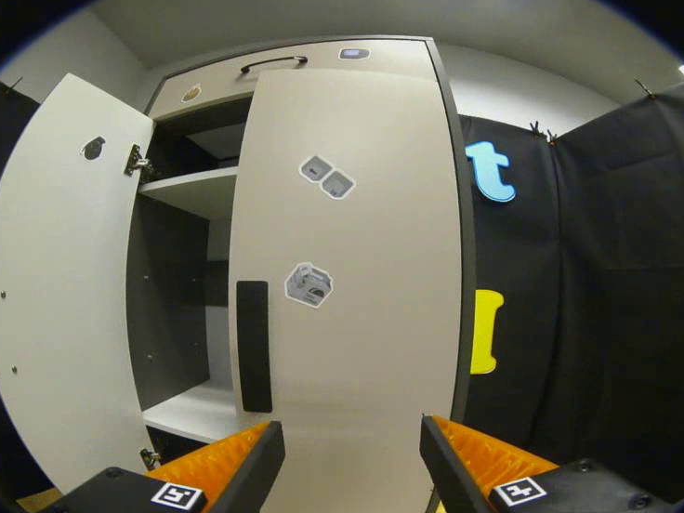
Input: I want to know how far the point at 258,350 is from the camera. Answer in centimeters. Reply in plain English.
Output: The depth of the point at 258,350 is 29 cm.
Input: I need the actual distance from the point at 380,457 to the point at 456,407, not the on-screen one. Answer in centimeters. Reply in plain English.
Output: From the point at 380,457 to the point at 456,407 it is 12 cm.
Input: Can you tell if the point at 363,486 is more than 20 cm away from the camera? (yes/no)
Output: Yes
Input: What depth does the camera see the point at 457,378 at (centimeters)? Reply in plain English.
Output: The distance between the camera and the point at 457,378 comes out to 30 cm.
Input: If I'm looking through this camera, how far away is the point at 456,407 (centimeters)? Reply in plain English.
Output: The point at 456,407 is at a depth of 30 cm.
Input: Camera-to-point at 141,464 range (centimeters)? Reply in plain English.
Output: As far as I can tell, the point at 141,464 is 30 cm from the camera.
